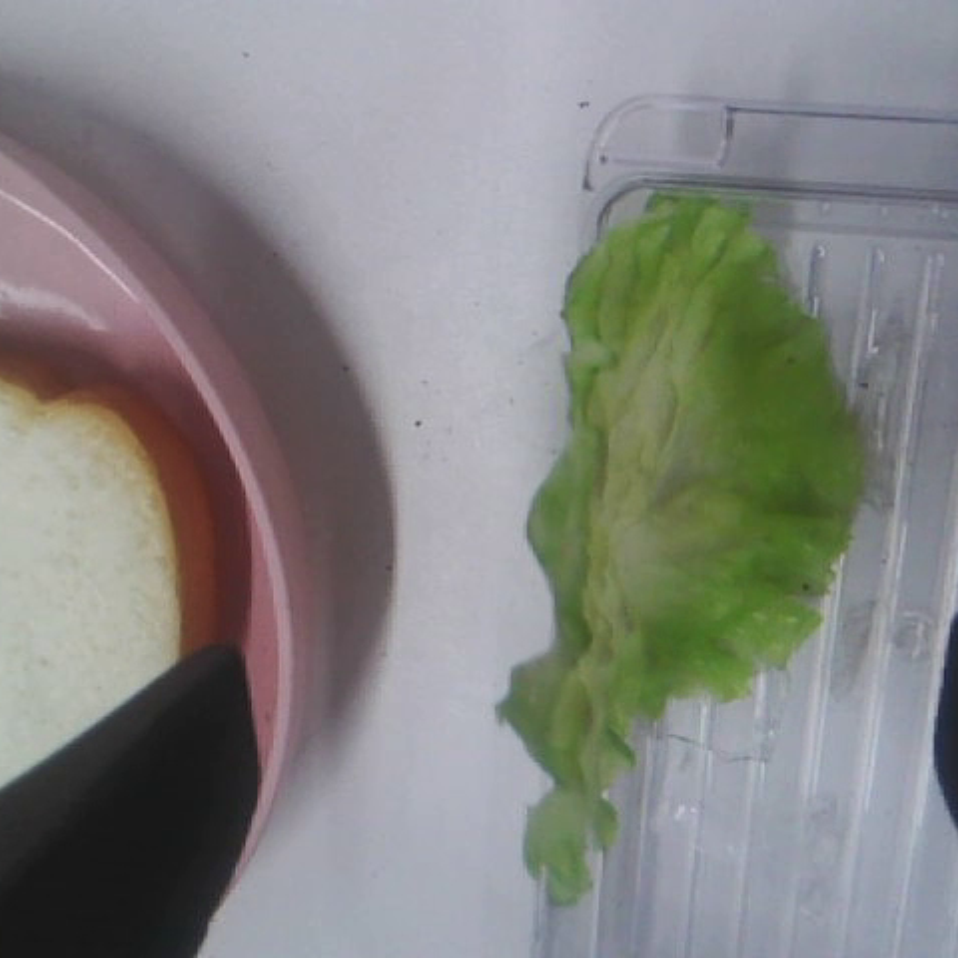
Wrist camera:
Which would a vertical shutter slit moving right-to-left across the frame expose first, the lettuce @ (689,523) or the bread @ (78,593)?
the lettuce
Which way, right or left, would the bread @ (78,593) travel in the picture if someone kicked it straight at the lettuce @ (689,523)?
right
